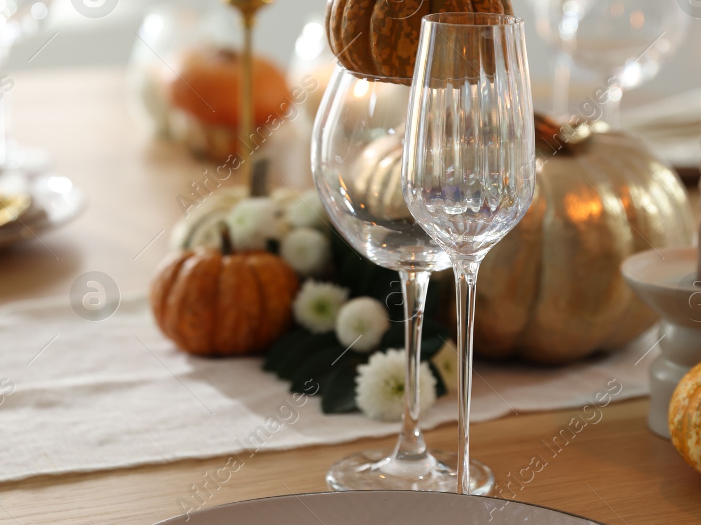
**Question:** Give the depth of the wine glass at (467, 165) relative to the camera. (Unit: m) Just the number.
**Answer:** 0.824

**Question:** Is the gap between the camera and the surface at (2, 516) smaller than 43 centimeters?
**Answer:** no

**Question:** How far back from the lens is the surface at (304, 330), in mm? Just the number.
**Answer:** 1119

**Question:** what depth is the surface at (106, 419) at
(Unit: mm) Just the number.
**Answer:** 1030

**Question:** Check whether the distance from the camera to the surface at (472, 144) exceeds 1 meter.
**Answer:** no

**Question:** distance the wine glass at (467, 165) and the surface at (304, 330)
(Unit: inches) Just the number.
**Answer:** 12.4

